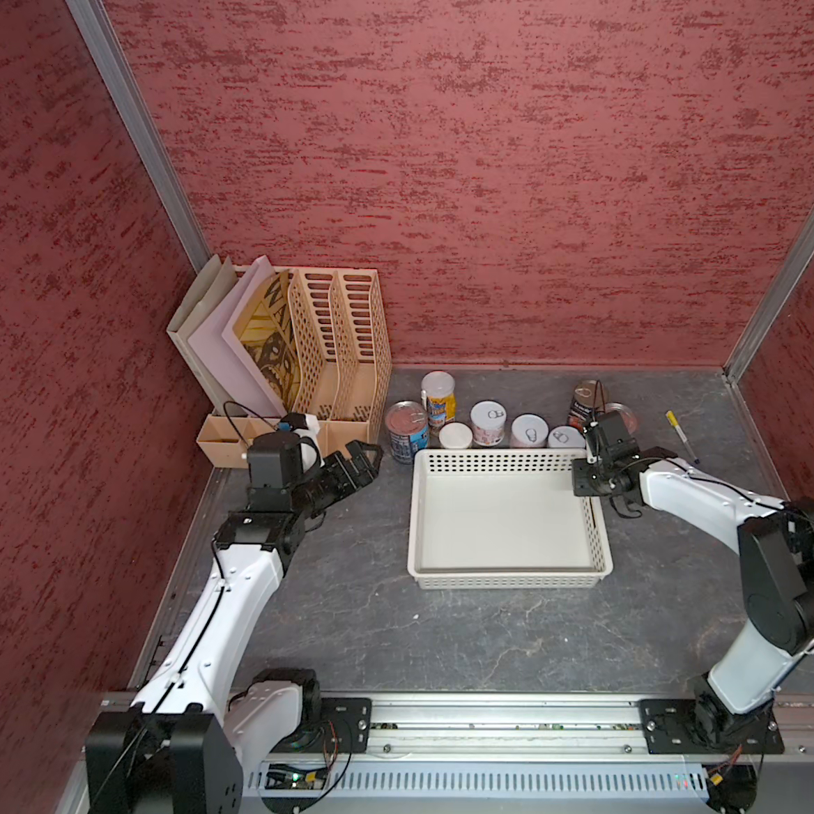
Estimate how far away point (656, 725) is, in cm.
74.9
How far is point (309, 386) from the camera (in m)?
1.13
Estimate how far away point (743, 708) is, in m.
0.62
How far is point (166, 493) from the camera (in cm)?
93.1
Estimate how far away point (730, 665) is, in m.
0.62
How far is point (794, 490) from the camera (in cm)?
105.0
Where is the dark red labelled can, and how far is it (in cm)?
(587, 394), 104.8 cm
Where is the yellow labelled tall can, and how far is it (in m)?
(437, 386), 1.011 m
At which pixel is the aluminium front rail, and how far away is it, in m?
(436, 726), 0.769 m
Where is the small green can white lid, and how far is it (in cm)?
(562, 437), 103.0 cm
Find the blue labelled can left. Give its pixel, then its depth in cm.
(405, 422), 99.0 cm
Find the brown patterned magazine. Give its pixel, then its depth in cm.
(264, 330), 99.0 cm
